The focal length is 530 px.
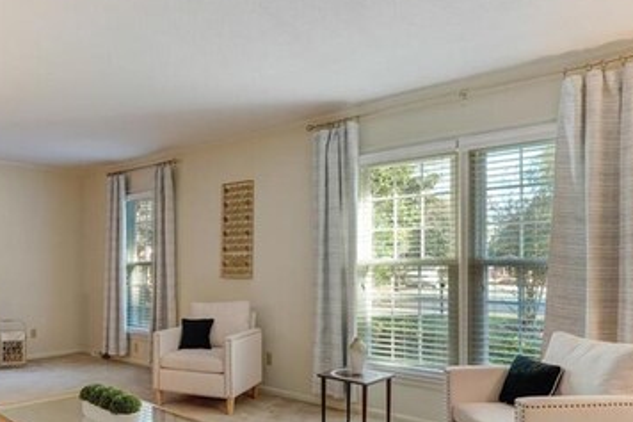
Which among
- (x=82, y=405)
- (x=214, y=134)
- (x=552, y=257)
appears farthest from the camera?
(x=214, y=134)

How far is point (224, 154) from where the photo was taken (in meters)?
4.98

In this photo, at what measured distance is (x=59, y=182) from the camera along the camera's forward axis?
615 centimetres

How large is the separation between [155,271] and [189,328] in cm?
115

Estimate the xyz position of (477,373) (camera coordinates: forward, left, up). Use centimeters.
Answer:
(288, -83, -87)

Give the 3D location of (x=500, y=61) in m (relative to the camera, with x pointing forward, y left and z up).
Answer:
(3.41, -1.04, 0.86)

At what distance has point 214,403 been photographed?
13.5ft

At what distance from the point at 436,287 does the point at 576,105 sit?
1.38m

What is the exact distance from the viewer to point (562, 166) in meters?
3.32

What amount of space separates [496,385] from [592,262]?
87 cm

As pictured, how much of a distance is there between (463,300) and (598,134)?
48.9 inches

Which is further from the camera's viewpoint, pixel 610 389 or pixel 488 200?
pixel 488 200

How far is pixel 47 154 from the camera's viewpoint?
17.5ft

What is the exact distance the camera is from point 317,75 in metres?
3.48

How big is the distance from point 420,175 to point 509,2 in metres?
1.48

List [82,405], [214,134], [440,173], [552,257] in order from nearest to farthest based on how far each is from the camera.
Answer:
[82,405]
[552,257]
[440,173]
[214,134]

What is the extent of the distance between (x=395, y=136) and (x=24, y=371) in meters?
4.32

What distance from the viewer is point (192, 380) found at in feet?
12.8

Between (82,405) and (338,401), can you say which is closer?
(82,405)

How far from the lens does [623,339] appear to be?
118 inches

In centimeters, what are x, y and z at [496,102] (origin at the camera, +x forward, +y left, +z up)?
(367, -111, 67)

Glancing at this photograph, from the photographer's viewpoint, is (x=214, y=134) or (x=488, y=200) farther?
(x=214, y=134)

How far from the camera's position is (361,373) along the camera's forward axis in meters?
3.48
